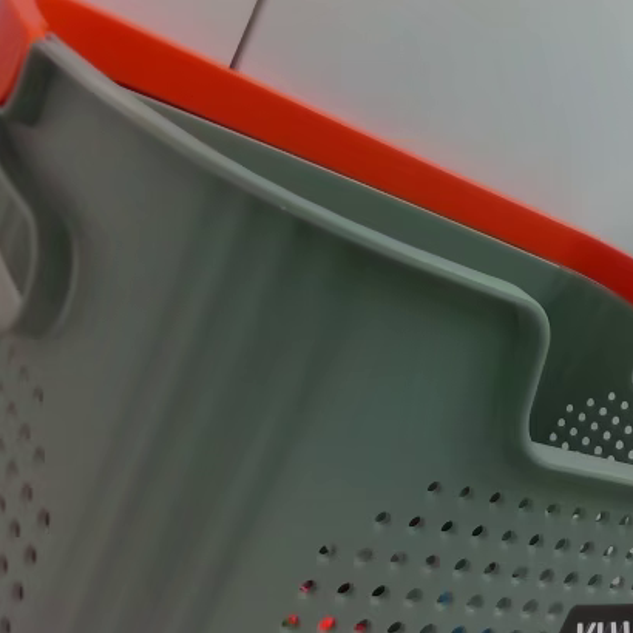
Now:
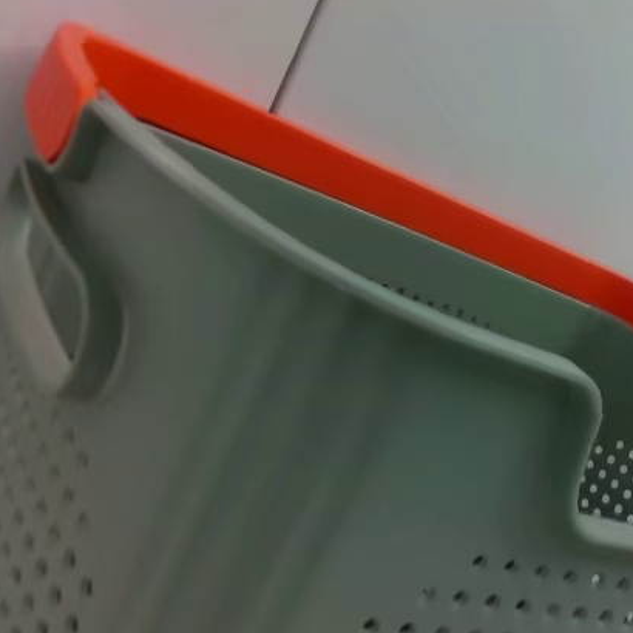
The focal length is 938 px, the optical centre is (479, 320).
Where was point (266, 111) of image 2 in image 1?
[225, 67]
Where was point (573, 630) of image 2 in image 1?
[531, 558]
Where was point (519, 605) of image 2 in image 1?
[475, 533]
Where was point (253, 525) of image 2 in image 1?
[206, 449]
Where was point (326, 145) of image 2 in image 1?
[288, 102]
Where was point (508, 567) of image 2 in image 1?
[464, 494]
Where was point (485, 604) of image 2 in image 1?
[441, 531]
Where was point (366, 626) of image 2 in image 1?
[323, 551]
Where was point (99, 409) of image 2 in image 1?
[52, 345]
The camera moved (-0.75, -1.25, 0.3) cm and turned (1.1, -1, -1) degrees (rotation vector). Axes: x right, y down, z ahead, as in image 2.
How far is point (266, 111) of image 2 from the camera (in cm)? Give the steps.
Match in image 1: (225, 67)
Lens distortion: small
Without the rotation = (225, 67) rotated by (-1.1, 1, 1) degrees = (248, 83)
Shift in y = 83 - 111 = -28 px
Pixels from centre = 83 - 320 = -237 px
Depth = (focal length * move down - pixels from centre * move ahead) / shift = (938 * (-1.25) - (-237) * 0.3) / (-28) = (-1172.5 - (-71.1)) / (-28) = -1101.4 / (-28) = 39.3 cm
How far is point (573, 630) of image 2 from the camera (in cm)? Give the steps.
Match in image 1: (531, 558)
Lens distortion: small
Without the rotation = (531, 558) rotated by (-1.1, 1, 1) degrees = (543, 579)
Shift in y = 579 - 630 = -51 px
Pixels from centre = 579 - 320 = 259 px
Depth = (focal length * move down - pixels from centre * move ahead) / shift = (938 * (-1.25) - 259 * 0.3) / (-51) = (-1172.5 - 77.7) / (-51) = -1250.2 / (-51) = 24.5 cm
